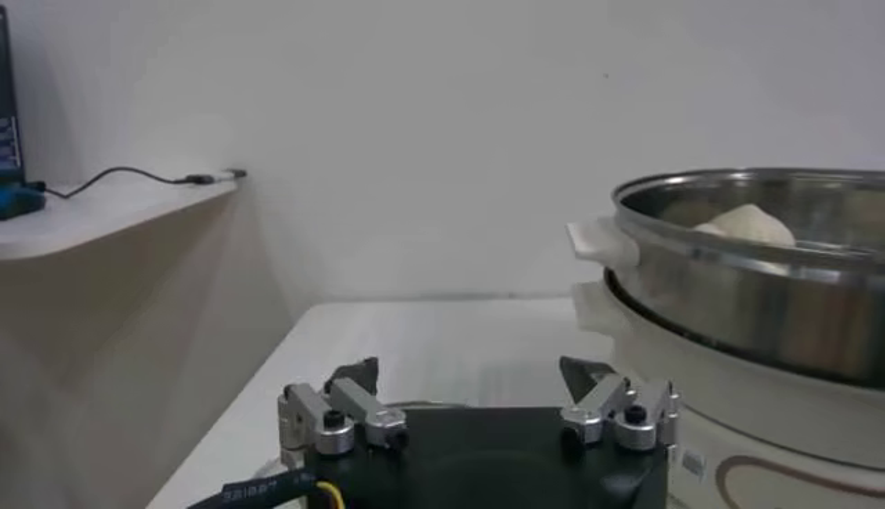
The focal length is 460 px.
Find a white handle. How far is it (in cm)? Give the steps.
Position in the image: (603, 246)
Endpoints: (571, 242), (635, 242)
Size in the image = 635 − 571 = 64 px
Actual size ≈ 4.7 cm
Distance from the camera = focal length × actual size ÷ size in the image = 460 × 4.7 ÷ 64 = 33.8 cm
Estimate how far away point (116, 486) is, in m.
0.90
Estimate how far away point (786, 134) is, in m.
0.61
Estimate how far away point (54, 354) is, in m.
0.82
